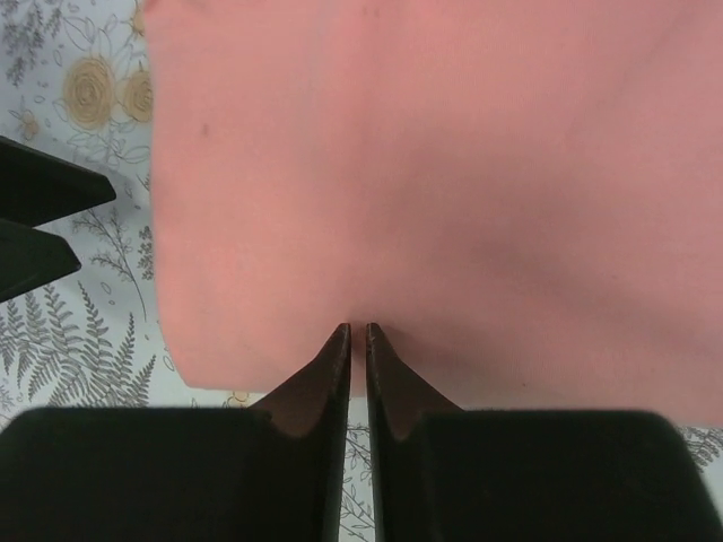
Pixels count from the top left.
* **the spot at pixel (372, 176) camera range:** 0.169 m
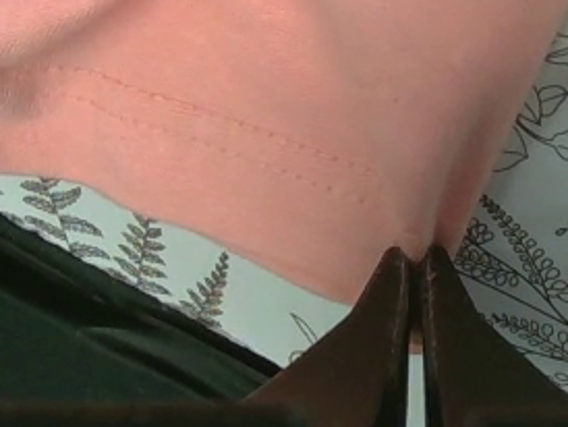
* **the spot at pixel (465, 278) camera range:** 0.150 m
